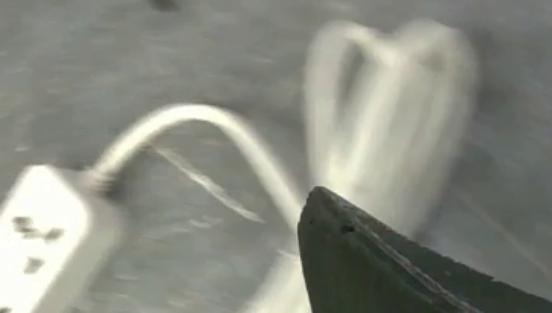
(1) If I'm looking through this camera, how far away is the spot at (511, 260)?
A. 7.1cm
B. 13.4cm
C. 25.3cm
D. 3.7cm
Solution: C
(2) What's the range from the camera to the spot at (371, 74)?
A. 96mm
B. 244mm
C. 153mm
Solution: B
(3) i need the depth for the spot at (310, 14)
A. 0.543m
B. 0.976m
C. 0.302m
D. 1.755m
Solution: C
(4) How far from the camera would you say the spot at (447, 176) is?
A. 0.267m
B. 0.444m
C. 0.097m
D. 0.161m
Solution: A
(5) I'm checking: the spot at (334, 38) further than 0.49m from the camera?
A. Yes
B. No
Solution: B
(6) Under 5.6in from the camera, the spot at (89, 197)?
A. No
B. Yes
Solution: A
